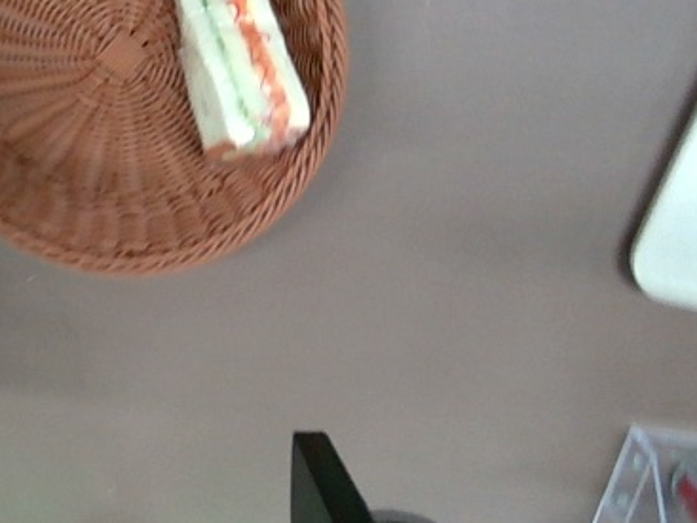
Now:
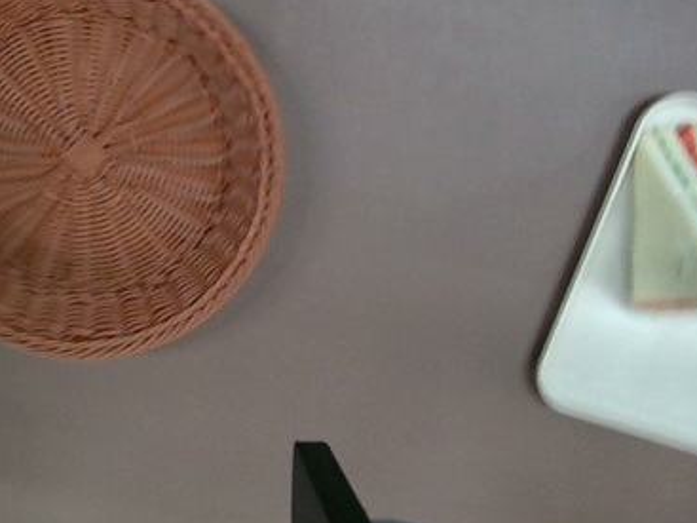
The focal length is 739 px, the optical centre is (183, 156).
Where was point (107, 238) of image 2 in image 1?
[154, 145]
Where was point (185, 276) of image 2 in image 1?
[241, 180]
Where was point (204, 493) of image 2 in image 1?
[273, 398]
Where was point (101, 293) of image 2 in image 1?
[152, 204]
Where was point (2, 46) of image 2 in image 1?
out of view
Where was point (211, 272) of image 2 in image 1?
[271, 175]
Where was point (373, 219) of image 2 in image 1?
[447, 104]
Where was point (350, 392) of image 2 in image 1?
[424, 290]
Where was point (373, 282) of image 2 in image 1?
[448, 173]
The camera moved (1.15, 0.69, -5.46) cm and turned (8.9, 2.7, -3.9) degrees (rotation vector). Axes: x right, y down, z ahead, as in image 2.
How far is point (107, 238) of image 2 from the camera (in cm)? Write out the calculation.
Match in image 1: (154, 145)
Lens distortion: small
With the camera's turn undone = (154, 145) rotated by (-8.9, -2.7, 3.9) degrees = (115, 257)
Disparity in y = 257 − 238 = 19 px
Pixels from centre = 257 − 156 = 101 px
Depth = (focal length × move down − pixels from centre × move ahead) / disparity = (739 × 0.69 − 101 × (-5.46)) / 19 = (509.91 − (-551.46)) / 19 = 1061.37 / 19 = 55.9 cm
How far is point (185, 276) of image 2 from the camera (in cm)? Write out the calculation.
Match in image 1: (241, 180)
Lens distortion: small
With the camera's turn undone = (241, 180) rotated by (-8.9, -2.7, 3.9) degrees = (201, 299)
Disparity in y = 299 − 276 = 23 px
Pixels from centre = 299 − 156 = 143 px
Depth = (focal length × move down − pixels from centre × move ahead) / disparity = (739 × 0.69 − 143 × (-5.46)) / 23 = (509.91 − (-780.78)) / 23 = 1290.69 / 23 = 56.1 cm
